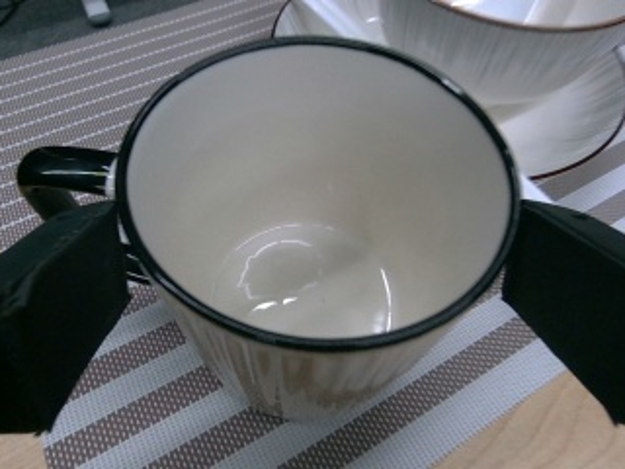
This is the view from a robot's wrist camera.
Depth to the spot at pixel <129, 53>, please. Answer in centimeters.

26.4 cm

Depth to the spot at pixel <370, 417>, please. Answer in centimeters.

16.0 cm

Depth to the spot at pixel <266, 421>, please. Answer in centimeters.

15.7 cm

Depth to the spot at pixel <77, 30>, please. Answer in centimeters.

127.8 cm

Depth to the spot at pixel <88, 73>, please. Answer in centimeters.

25.3 cm

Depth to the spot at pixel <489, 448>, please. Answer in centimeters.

15.8 cm

